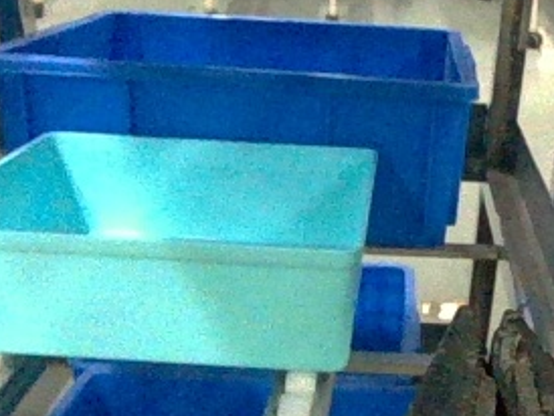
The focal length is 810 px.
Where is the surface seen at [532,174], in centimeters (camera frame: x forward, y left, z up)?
(88.8, -28.8, 3.7)

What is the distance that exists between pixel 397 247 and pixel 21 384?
397 mm

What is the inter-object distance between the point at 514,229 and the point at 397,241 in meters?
0.128

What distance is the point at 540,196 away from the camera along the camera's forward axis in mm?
828

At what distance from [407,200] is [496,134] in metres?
0.247

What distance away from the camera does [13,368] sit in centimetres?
65.5

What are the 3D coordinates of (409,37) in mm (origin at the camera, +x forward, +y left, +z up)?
(1086, -180, 234)

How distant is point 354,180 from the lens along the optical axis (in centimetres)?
78.9

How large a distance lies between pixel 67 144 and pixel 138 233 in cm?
11.1

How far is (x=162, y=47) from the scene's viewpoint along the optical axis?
1.151m

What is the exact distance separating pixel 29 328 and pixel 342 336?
226 millimetres

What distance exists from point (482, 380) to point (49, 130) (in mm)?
816

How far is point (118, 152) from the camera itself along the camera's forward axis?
2.705 feet

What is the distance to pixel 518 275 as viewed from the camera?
770 mm

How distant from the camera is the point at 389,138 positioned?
0.795 meters

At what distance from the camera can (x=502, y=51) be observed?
3.277 ft

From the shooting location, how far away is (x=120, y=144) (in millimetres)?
821

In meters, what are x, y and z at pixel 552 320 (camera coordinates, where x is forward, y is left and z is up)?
(0.671, -0.233, -0.096)
